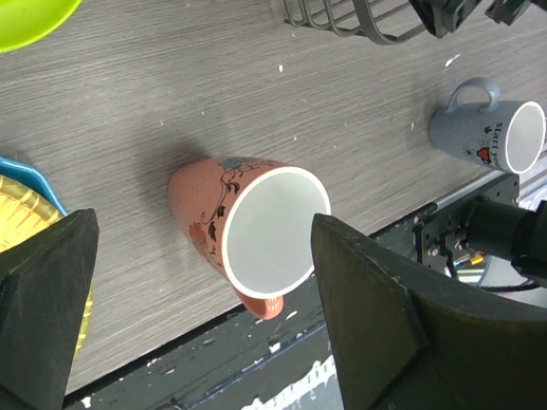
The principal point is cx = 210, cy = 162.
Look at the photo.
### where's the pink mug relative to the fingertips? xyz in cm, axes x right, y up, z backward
(0.8, -0.1, -11.5)

